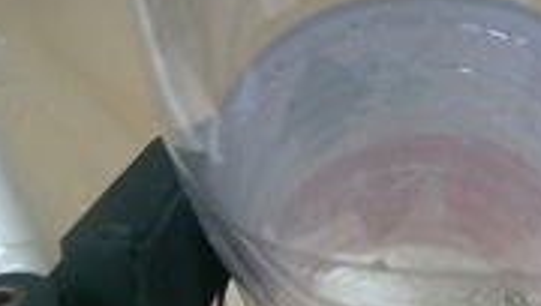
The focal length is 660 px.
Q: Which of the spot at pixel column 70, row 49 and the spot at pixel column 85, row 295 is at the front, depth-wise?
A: the spot at pixel column 85, row 295
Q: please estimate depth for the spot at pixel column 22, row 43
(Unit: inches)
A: 5.5in
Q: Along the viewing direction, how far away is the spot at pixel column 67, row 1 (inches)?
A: 5.8in
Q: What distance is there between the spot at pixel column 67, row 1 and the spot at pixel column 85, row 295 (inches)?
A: 3.7in
